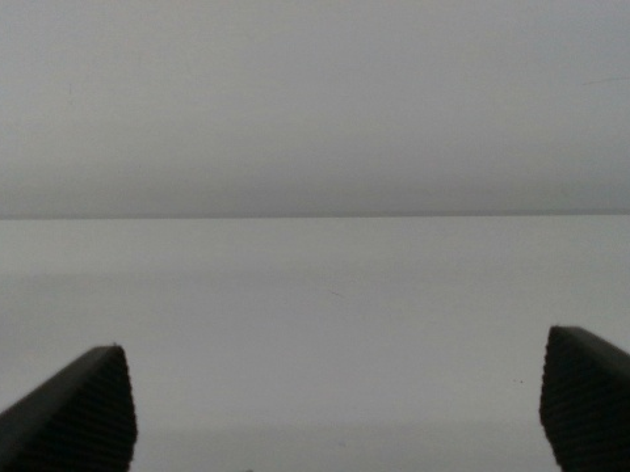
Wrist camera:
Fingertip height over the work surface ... 175 millimeters
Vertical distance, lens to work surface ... 258 millimeters
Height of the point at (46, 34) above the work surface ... 160 millimeters
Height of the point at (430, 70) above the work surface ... 133 millimeters
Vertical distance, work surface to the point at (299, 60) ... 141 millimeters
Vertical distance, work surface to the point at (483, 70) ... 133 millimeters
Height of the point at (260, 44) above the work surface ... 156 millimeters
